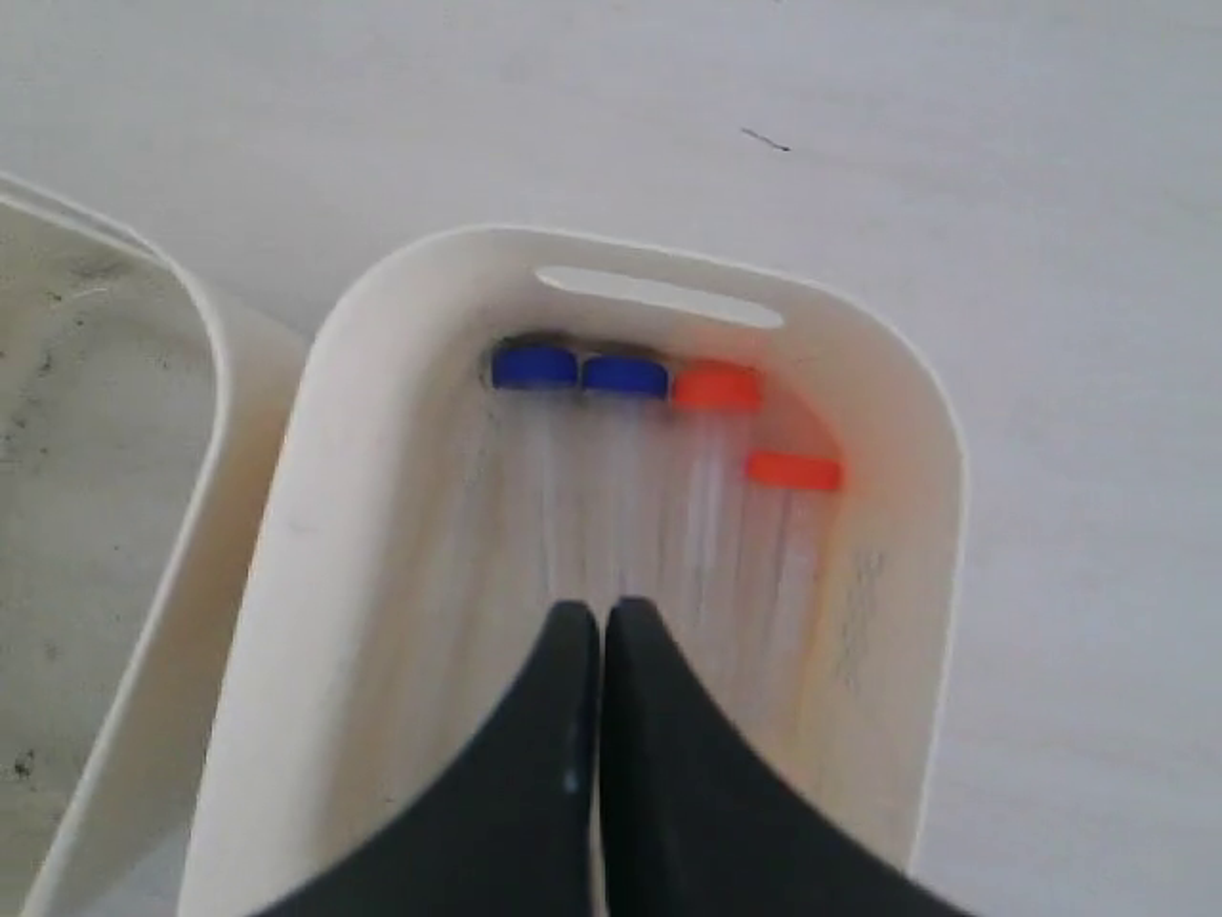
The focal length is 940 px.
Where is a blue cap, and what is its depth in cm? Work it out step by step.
Location: (531, 365)
Opposite edges: (491, 365), (577, 365)
Size in the image = 577 - 491 = 86 px
Real size ≈ 3.4 cm
Depth = focal length · real size / size in the image = 940 · 3.4 / 86 = 37.2 cm
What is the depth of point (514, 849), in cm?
6.6
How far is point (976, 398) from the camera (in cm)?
37.8
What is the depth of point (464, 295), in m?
0.30
